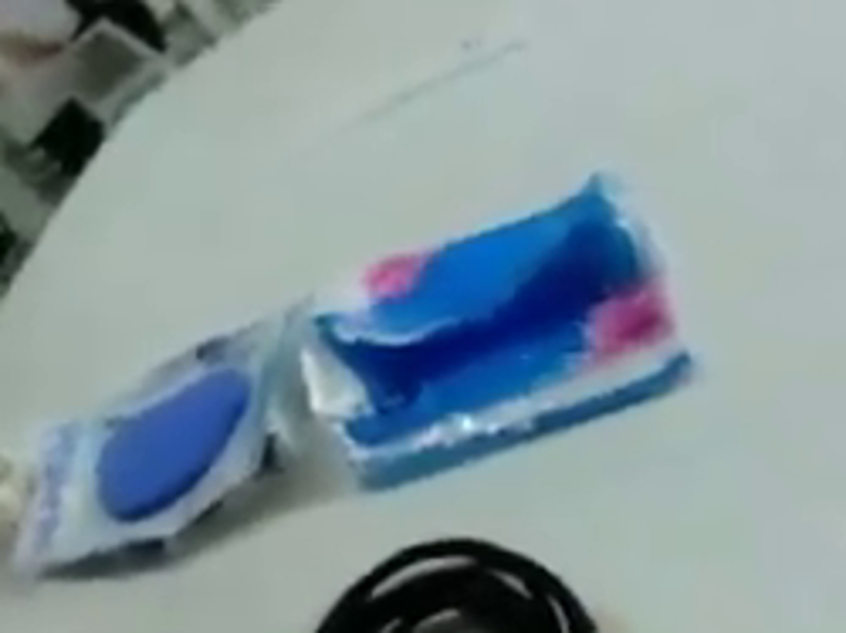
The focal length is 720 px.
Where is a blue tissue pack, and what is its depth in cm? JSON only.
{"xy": [509, 333], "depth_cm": 25.0}
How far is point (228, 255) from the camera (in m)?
0.47
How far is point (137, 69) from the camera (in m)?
2.72
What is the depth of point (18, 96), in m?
2.82
